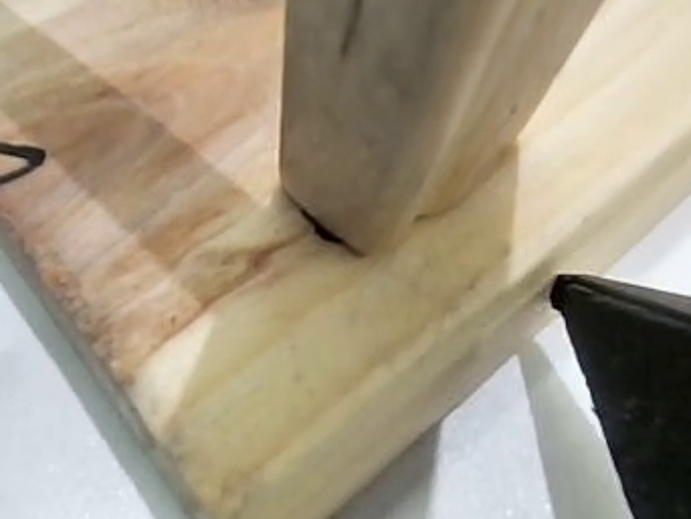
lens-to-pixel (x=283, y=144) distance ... 0.095 m.
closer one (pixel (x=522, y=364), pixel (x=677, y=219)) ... Pixel (x=522, y=364).
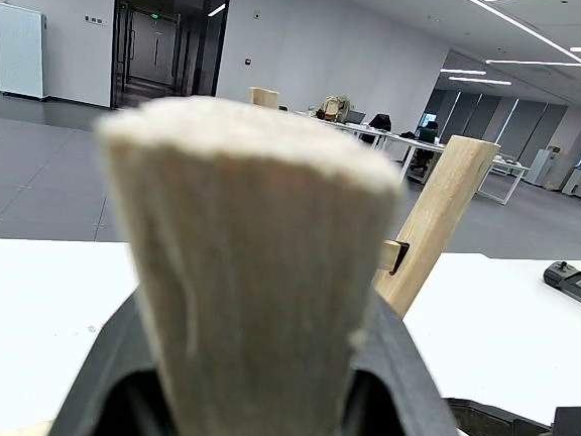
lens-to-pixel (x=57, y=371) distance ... 0.225 m.
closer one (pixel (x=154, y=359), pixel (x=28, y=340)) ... Pixel (x=154, y=359).
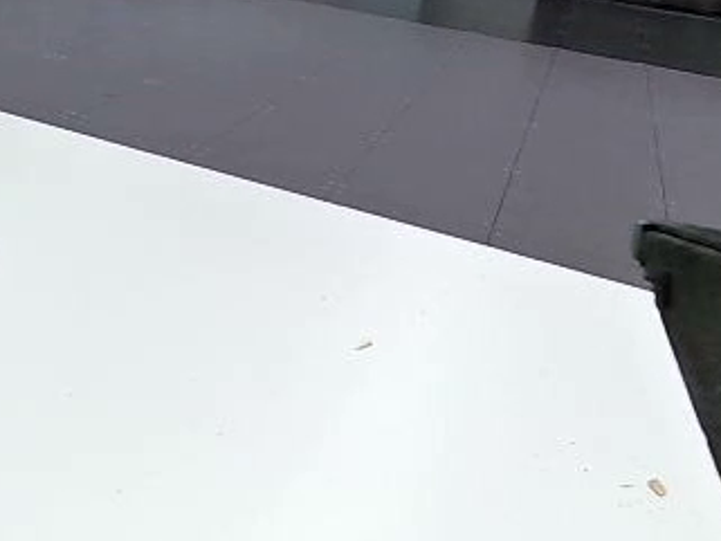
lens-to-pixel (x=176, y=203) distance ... 0.436 m.
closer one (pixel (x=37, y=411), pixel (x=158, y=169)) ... Pixel (x=37, y=411).
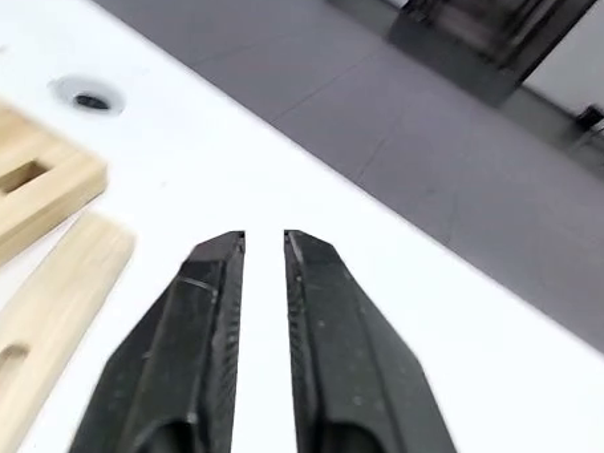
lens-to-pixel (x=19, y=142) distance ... 0.244 m.
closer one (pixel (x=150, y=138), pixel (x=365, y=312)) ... Pixel (x=365, y=312).
